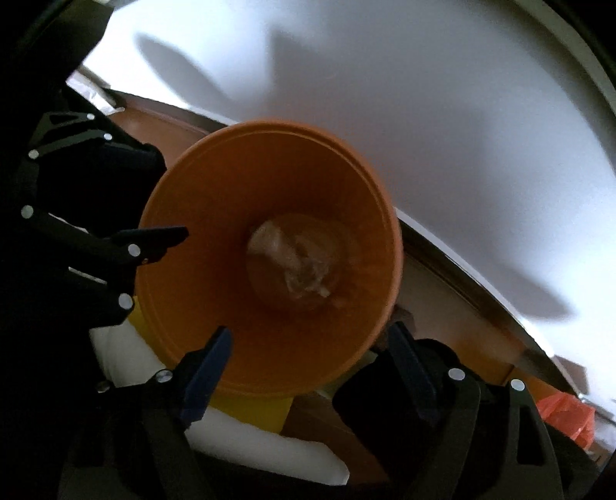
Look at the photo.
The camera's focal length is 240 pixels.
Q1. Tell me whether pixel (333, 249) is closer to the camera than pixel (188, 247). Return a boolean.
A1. False

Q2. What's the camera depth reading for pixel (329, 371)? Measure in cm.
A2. 18.0

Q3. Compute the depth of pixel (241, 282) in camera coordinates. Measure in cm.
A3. 38.2

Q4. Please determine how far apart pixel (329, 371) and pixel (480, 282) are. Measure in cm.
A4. 32.3

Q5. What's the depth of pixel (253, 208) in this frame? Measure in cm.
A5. 34.6

